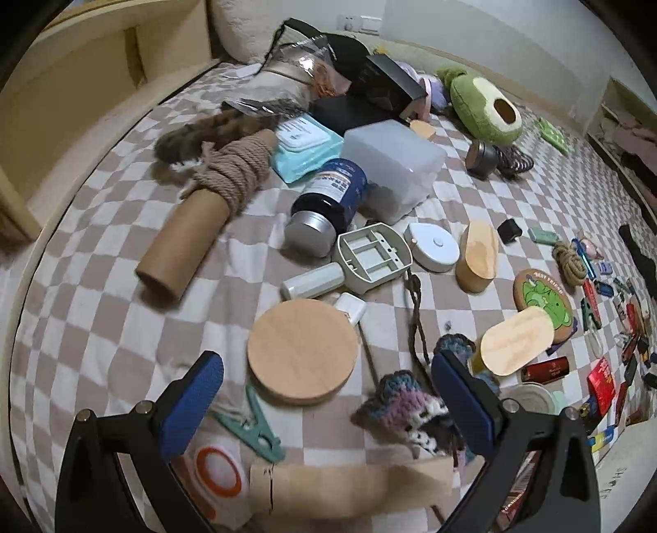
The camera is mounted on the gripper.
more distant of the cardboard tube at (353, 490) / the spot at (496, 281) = the spot at (496, 281)
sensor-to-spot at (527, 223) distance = 279 millimetres
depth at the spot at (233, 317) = 170 millimetres
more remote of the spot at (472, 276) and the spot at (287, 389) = the spot at (472, 276)
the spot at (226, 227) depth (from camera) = 211 millimetres
